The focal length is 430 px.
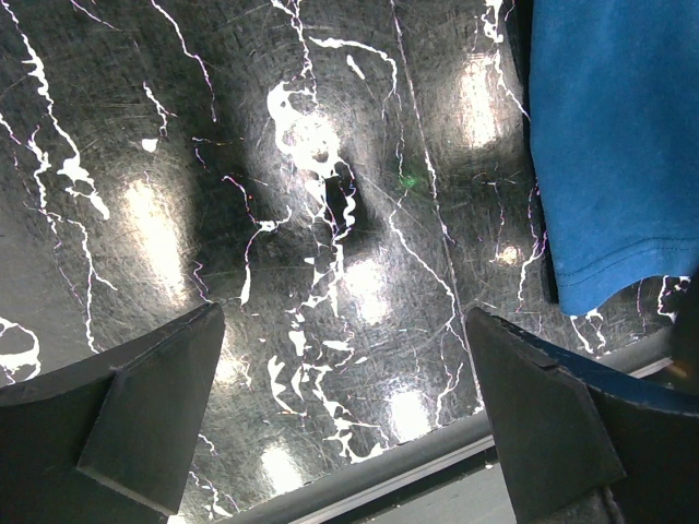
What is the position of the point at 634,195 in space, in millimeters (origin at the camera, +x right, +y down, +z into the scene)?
(150, -37, 224)

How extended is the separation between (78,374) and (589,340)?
26.2cm

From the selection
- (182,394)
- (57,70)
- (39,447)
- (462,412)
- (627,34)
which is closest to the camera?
(39,447)

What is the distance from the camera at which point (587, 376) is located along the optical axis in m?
0.088

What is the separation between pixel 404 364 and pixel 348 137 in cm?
12.2

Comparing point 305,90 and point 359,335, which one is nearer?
point 305,90

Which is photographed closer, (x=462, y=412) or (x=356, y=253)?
(x=356, y=253)

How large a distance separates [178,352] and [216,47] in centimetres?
12.2

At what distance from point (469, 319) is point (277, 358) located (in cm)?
9.8

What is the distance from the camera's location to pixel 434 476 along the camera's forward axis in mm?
266

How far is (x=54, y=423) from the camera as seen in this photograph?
0.066m

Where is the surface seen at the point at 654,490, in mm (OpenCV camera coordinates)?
(45, 33, 62)

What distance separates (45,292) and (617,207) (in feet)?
0.917

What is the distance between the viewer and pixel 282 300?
8.05 inches

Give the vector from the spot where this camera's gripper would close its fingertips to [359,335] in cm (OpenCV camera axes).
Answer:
(0.6, 1.7, 7.0)

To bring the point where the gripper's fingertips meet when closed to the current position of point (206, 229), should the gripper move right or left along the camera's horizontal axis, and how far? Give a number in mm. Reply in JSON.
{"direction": "left", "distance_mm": 61}

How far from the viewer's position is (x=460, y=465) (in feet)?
0.879

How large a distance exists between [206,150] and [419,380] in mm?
160

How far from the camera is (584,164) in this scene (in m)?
0.213

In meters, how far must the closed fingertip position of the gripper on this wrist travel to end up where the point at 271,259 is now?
0.063

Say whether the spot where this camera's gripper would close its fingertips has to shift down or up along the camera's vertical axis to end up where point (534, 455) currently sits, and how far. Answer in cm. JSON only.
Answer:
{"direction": "down", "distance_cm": 2.5}

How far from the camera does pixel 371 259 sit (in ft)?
0.683

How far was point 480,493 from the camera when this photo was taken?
27.0 cm

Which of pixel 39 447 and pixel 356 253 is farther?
pixel 356 253

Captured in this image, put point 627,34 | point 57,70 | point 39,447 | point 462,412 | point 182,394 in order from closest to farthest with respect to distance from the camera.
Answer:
point 39,447 < point 182,394 < point 57,70 < point 627,34 < point 462,412

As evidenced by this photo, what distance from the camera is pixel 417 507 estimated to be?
263mm

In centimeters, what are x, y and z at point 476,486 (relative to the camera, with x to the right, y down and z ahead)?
(8.0, 14.0, 26.9)
